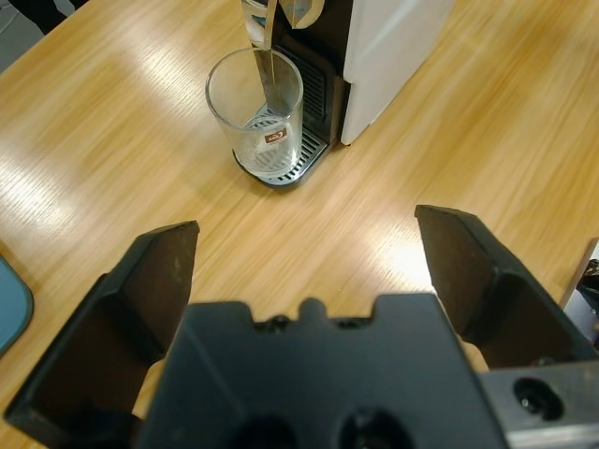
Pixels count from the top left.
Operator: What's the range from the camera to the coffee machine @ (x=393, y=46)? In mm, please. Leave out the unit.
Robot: 221
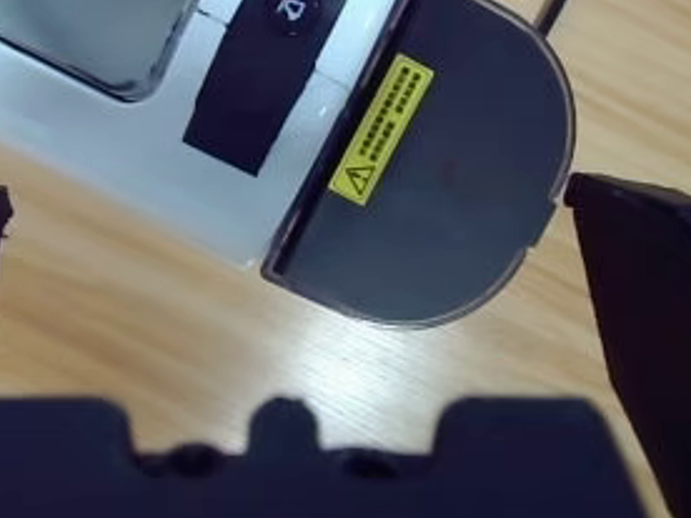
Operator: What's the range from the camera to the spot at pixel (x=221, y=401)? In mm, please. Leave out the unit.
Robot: 394
